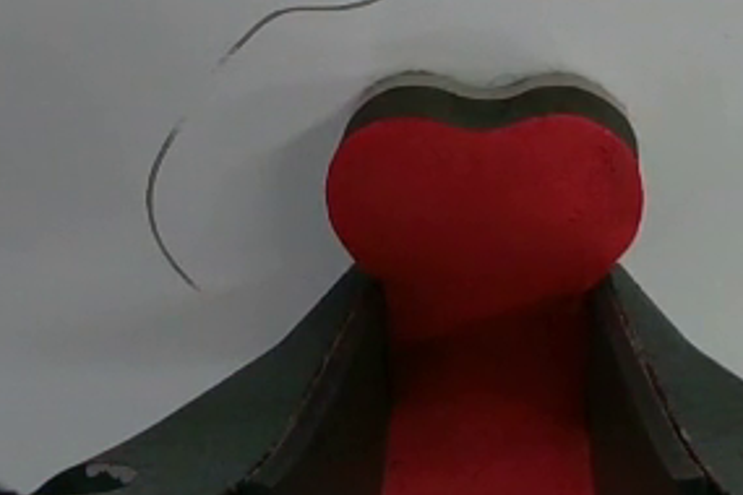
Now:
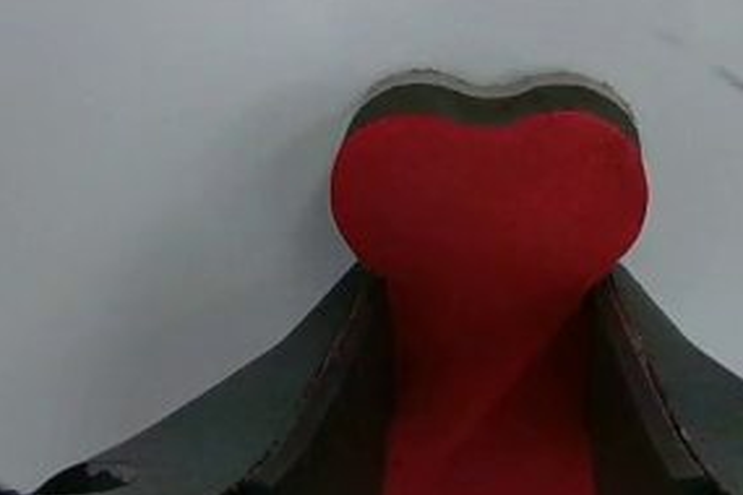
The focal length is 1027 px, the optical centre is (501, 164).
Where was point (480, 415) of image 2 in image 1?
moved
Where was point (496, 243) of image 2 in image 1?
moved
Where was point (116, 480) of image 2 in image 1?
on the gripper
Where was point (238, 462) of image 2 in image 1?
on the gripper
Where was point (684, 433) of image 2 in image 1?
on the gripper
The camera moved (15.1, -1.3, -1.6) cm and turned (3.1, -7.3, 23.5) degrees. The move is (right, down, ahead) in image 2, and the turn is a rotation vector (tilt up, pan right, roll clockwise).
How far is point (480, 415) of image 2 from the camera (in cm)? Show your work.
Match in image 1: it moved, so can't triangulate
Depth ≈ 14.2 cm
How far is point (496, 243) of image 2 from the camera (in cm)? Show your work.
Match in image 1: it moved, so can't triangulate
Depth ≈ 13.4 cm
